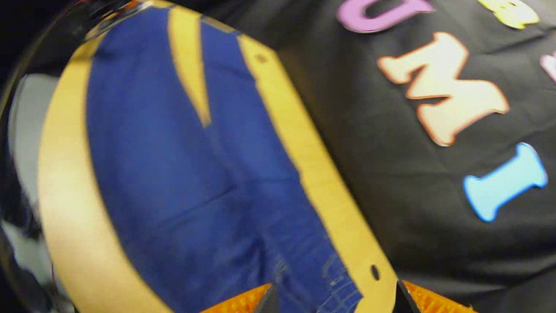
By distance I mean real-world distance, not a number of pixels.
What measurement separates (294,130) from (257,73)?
25.3cm

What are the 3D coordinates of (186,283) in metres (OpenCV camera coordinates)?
(-0.115, 0.153, 0.217)

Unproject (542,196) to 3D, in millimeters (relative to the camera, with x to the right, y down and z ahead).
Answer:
(759, 103, 342)

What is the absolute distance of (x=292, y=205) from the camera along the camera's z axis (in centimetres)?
45.9

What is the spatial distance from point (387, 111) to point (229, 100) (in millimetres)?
426

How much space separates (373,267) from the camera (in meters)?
0.53

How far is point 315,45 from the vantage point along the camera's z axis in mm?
768

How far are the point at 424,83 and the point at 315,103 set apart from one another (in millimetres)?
356

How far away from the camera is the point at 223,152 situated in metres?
0.40

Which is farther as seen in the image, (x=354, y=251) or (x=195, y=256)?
(x=354, y=251)

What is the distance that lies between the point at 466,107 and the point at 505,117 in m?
0.13

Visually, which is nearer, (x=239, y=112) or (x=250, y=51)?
(x=239, y=112)

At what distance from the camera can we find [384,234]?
631mm

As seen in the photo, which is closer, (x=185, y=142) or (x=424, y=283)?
(x=185, y=142)

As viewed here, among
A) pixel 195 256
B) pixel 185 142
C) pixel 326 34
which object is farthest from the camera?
pixel 326 34

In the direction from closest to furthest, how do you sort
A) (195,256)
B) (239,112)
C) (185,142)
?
(195,256)
(185,142)
(239,112)

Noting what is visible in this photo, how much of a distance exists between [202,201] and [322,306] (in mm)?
275

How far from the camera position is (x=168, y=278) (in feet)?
0.68

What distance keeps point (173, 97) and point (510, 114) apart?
0.83 metres

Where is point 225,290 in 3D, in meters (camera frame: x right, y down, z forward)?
(-0.077, 0.179, 0.241)

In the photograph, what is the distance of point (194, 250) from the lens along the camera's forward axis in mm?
255

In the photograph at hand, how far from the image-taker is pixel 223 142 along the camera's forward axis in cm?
42.2

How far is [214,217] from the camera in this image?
1.015 feet
